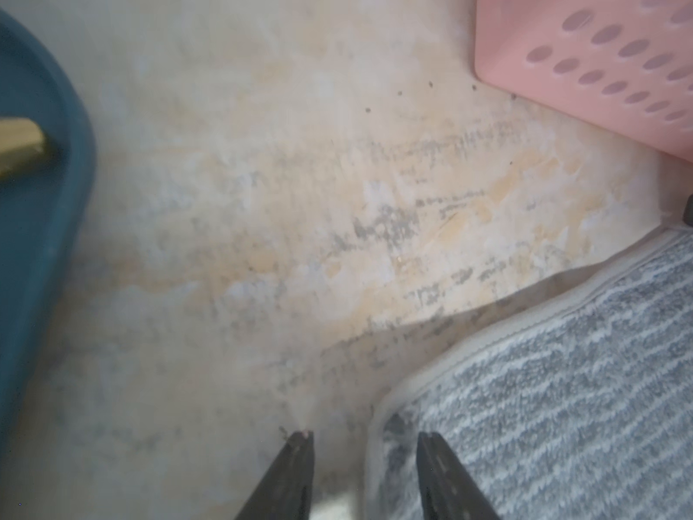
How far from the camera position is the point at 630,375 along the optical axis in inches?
5.14

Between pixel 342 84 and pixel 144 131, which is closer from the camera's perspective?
pixel 144 131

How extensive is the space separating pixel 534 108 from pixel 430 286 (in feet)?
0.33

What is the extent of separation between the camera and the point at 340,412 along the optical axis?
99 millimetres

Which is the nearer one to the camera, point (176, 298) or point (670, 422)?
point (176, 298)

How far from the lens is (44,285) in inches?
2.88

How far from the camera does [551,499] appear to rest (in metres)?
0.11

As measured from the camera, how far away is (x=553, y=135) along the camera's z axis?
14.4 centimetres

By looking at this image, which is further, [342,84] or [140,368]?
[342,84]

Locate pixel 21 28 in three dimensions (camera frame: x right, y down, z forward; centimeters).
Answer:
(-7.9, -5.3, 7.6)

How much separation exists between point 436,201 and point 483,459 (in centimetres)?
9.3

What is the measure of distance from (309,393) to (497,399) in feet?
0.23

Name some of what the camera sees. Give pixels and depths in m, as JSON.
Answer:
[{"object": "bare beige marble-look tabletop", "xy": [291, 203], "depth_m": 0.103}]

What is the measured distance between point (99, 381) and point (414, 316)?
0.329 ft

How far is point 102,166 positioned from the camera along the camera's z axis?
88 millimetres

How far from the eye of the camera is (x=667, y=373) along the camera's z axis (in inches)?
5.46

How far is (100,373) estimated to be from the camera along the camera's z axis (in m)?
0.08

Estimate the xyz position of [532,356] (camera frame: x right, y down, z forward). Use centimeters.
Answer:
(7.5, 3.7, 11.4)
